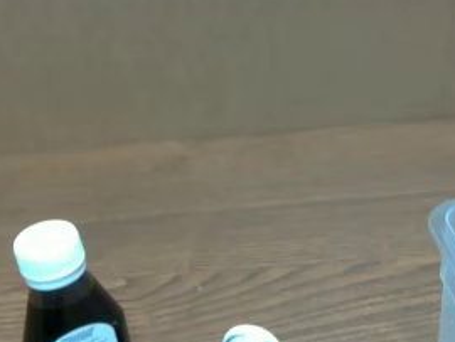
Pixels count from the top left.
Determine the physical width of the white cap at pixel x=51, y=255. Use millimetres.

29 mm

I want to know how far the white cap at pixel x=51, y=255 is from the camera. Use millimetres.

251 mm

